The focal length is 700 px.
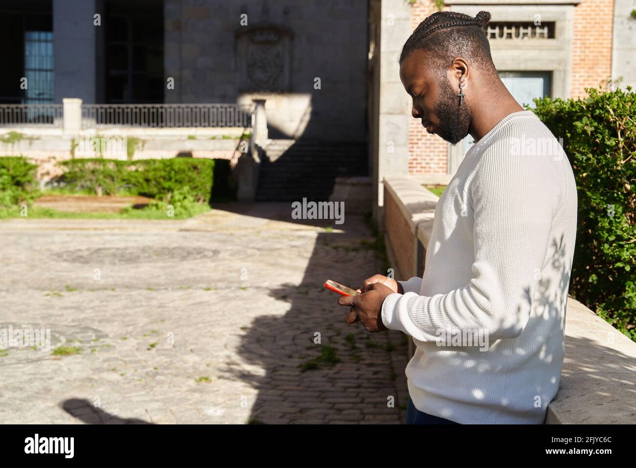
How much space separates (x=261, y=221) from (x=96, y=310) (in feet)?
31.1

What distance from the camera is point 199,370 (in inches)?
243

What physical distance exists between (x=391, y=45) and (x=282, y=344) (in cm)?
920

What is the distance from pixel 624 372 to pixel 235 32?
3053 centimetres

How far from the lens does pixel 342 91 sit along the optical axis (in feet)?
102

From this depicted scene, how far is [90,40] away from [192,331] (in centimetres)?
2699

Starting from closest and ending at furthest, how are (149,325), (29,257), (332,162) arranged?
1. (149,325)
2. (29,257)
3. (332,162)

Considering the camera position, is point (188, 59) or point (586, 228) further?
point (188, 59)

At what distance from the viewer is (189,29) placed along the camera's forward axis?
31172 millimetres

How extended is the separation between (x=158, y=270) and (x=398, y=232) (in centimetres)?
395

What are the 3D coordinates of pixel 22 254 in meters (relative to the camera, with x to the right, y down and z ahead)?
(-5.26, 0.36, 12.41)

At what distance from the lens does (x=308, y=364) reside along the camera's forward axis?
631 centimetres

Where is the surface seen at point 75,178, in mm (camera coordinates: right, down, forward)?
(-7902, -1794, 22703)

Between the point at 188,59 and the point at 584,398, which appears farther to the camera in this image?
the point at 188,59

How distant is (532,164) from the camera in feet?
5.73

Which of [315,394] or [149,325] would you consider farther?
[149,325]

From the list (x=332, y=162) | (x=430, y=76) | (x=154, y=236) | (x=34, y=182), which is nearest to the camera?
(x=430, y=76)

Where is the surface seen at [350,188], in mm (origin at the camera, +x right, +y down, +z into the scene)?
(880, -1243, 19125)

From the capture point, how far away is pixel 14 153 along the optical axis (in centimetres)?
2498

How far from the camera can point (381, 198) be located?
1496 centimetres

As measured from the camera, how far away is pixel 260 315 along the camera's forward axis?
8188mm

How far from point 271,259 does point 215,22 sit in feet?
71.5

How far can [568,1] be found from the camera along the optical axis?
14.5m
